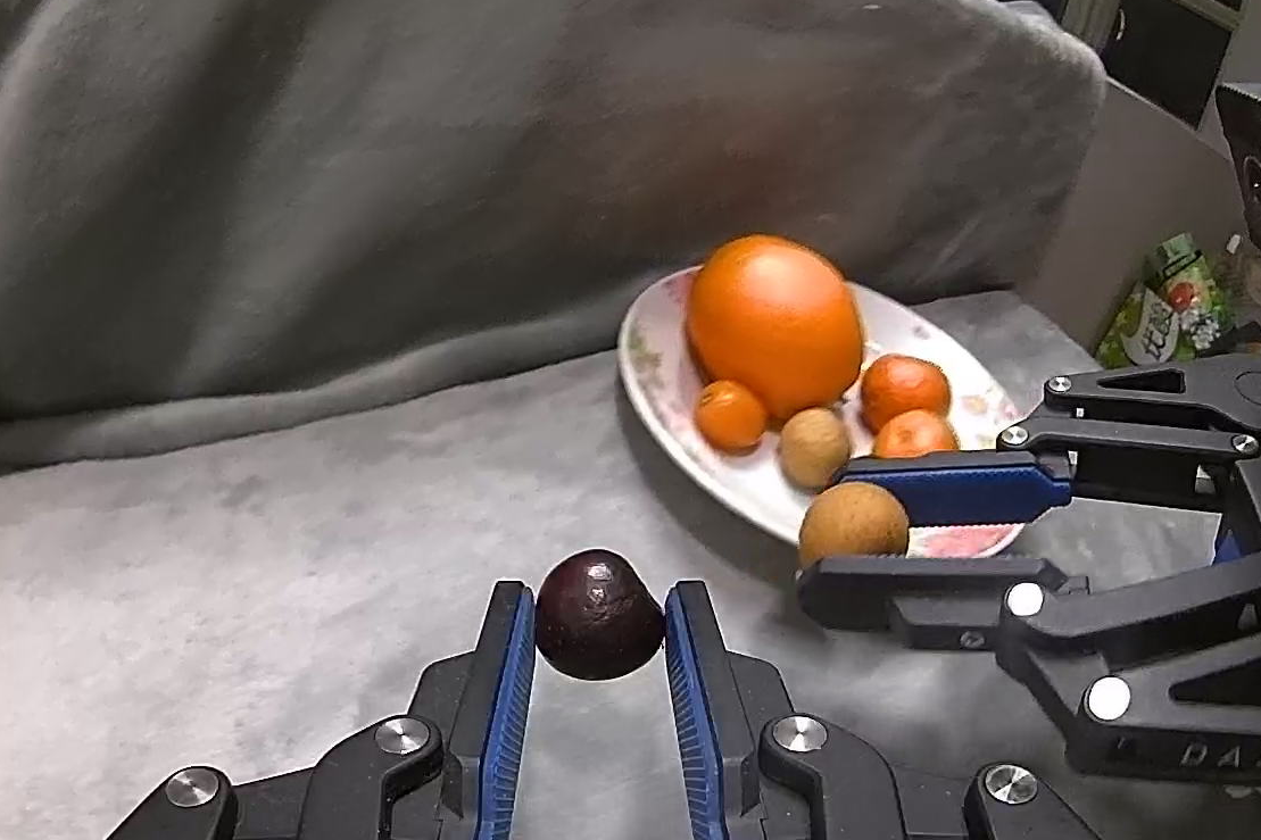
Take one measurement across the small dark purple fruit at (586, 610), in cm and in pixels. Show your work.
Physical size: about 2.4 cm
Endpoints: (556, 567), (630, 673)
Size in the image = sqrt((630 - 556)^2 + (673 - 567)^2) = 129 px
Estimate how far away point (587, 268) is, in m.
0.280
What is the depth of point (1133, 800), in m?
0.163
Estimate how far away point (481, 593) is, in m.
0.201
